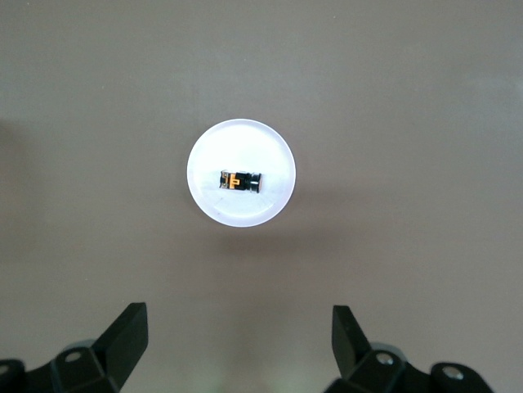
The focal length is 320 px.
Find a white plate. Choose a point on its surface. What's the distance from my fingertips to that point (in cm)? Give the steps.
Where the fingertips would meet: pixel (242, 313), depth ≈ 16.4 cm
White plate: pixel (239, 145), depth ≈ 54.3 cm
Ahead = object depth − fingertip depth = 54.3 − 16.4 = 37.9 cm
Right of the fingertips ≈ -3.1 cm
Down from the fingertips ≈ -15.0 cm
Distance = √(ahead² + right² + down²) = √(37.9² + (-3.1)² + (-15.0)²) = 40.9 cm
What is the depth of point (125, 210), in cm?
56.5
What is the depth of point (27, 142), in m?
0.538
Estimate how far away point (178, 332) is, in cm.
61.3
